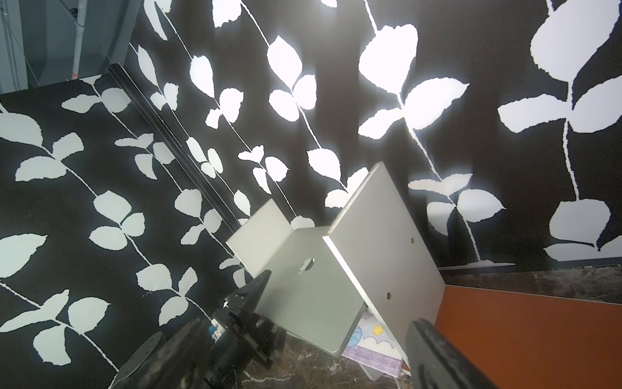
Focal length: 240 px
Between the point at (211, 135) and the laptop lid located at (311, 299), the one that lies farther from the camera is the point at (211, 135).
